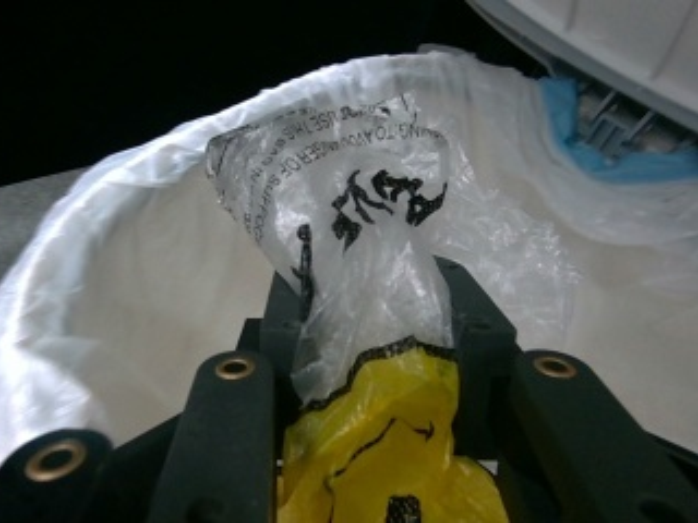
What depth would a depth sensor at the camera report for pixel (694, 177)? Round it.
6 in.
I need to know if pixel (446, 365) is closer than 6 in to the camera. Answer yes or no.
yes
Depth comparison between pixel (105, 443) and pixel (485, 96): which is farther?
Pixel (485, 96), I'd say.
